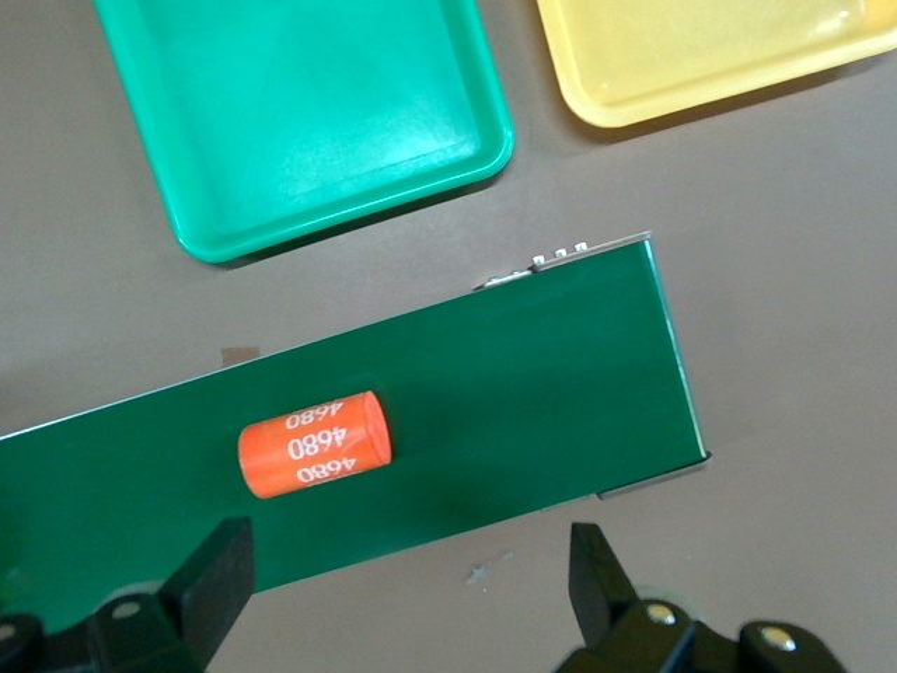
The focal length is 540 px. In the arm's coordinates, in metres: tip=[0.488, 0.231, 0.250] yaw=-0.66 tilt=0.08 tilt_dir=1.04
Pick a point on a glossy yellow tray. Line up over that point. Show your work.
Glossy yellow tray: at (634, 59)
Spot straight below the gripper: (435, 419)
Offset right in the picture ≈ 0.148 m
Offset up in the picture ≈ 0.256 m
Picture right, in the arm's axes = (cos(yaw), sin(yaw)) = (cos(-0.66), sin(-0.66)) = (0.790, -0.613)
Picture up, in the arm's axes = (-sin(yaw), cos(yaw)) = (0.613, 0.790)
Move = offset right × picture right + offset up × picture up = 0.148 × (0.790, -0.613) + 0.256 × (0.613, 0.790) = (0.274, 0.112) m
Target = tip + move = (0.488, 0.231) + (0.274, 0.112) = (0.762, 0.343) m
Length of the move = √(0.274² + 0.112²) = 0.296 m
Lined up before the move (within 0.02 m)? 0.296 ≥ 0.02, so no
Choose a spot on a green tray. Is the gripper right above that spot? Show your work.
Green tray: at (297, 118)
Spot straight below the gripper: (435, 419)
Offset right in the picture ≈ -0.103 m
Offset up in the picture ≈ 0.215 m
Picture right, in the arm's axes = (cos(yaw), sin(yaw)) = (cos(-0.66), sin(-0.66)) = (0.790, -0.613)
Picture up, in the arm's axes = (-sin(yaw), cos(yaw)) = (0.613, 0.790)
Move = offset right × picture right + offset up × picture up = -0.103 × (0.790, -0.613) + 0.215 × (0.613, 0.790) = (0.050, 0.233) m
Target = tip + move = (0.488, 0.231) + (0.050, 0.233) = (0.538, 0.464) m
Length of the move = √(0.050² + 0.233²) = 0.238 m
Lined up (within 0.02 m)? 0.238 ≥ 0.02, so no
